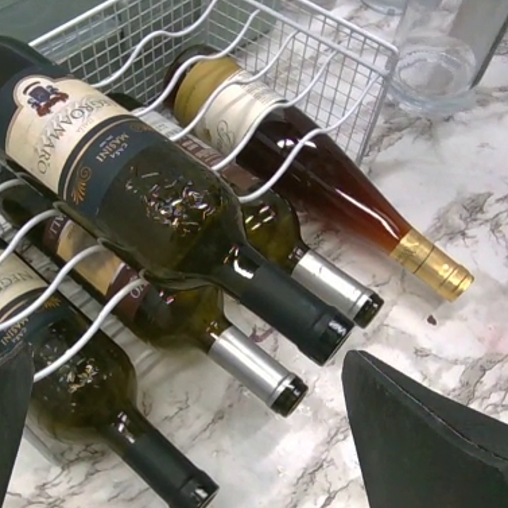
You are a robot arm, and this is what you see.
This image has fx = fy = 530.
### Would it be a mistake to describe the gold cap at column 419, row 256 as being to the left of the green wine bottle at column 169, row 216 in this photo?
yes

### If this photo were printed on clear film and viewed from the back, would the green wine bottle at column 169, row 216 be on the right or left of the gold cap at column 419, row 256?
right

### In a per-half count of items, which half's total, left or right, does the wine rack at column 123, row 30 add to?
left

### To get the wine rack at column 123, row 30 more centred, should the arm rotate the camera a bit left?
yes

